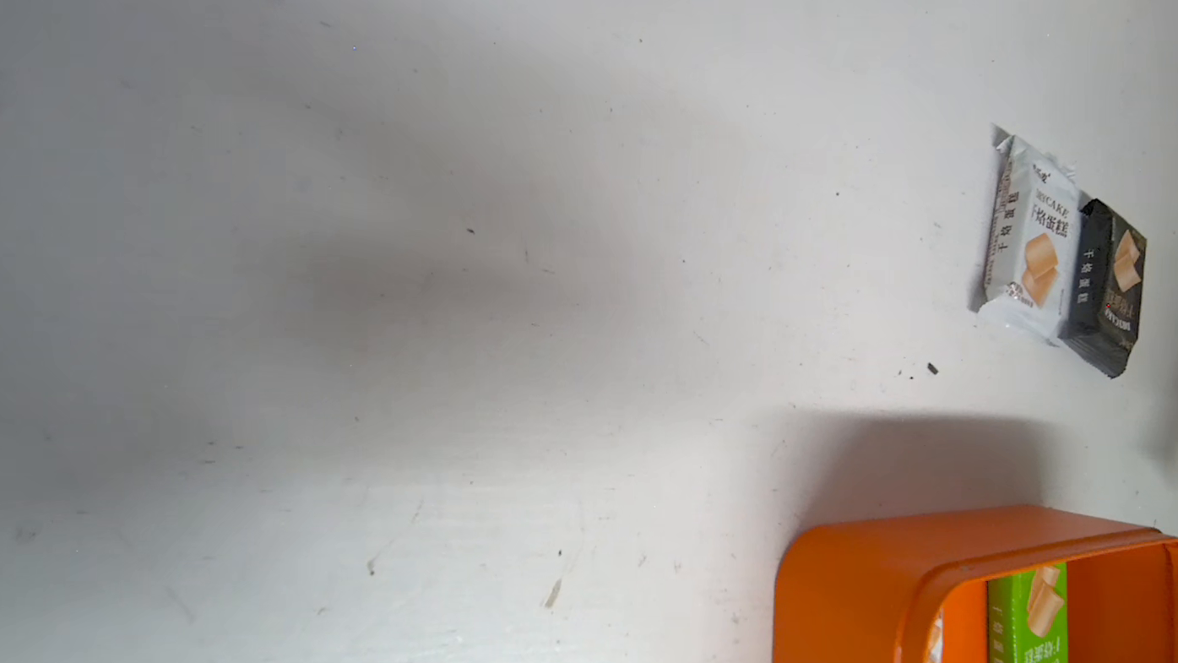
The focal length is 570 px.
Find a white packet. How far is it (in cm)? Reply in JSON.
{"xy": [1033, 214], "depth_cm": 26.7}
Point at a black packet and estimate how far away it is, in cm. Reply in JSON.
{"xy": [1112, 256], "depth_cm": 30.3}
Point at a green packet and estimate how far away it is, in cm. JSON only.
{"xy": [1028, 619], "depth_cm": 25.2}
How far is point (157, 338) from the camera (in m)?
0.126
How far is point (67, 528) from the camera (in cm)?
11.9
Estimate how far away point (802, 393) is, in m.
0.217
